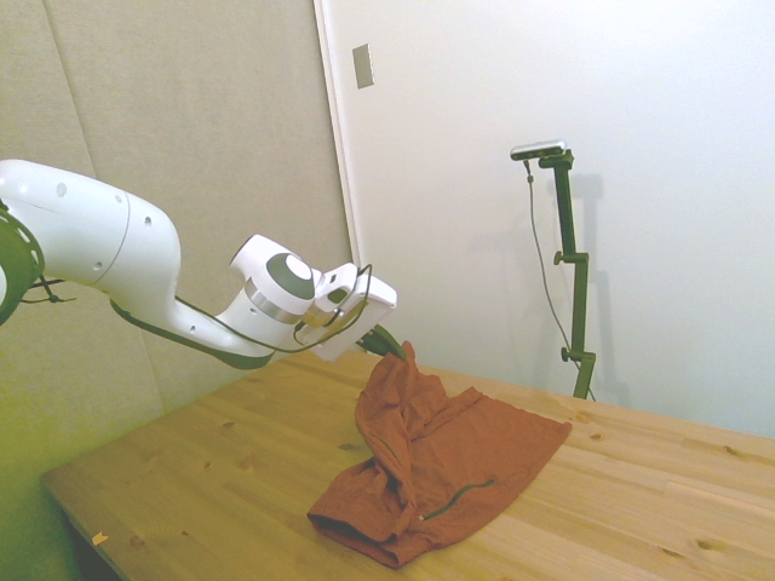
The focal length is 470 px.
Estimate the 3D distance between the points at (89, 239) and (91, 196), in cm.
4.2
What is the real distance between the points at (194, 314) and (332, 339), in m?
0.269
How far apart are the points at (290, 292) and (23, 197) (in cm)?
31.9
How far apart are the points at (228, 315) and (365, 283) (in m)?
0.218
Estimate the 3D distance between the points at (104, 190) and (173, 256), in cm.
9.3
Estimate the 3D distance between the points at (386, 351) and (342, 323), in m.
0.103
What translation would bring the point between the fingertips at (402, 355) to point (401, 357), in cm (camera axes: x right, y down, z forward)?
-0.3, 0.3, -1.1
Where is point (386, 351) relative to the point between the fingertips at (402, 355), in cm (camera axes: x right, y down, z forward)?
-2.9, -0.9, -1.8
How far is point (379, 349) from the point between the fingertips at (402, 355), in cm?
4.9
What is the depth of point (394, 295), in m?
0.794
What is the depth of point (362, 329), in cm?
83.0
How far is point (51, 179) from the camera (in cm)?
43.7
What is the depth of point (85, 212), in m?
0.450
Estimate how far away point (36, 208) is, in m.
0.422
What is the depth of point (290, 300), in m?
0.669
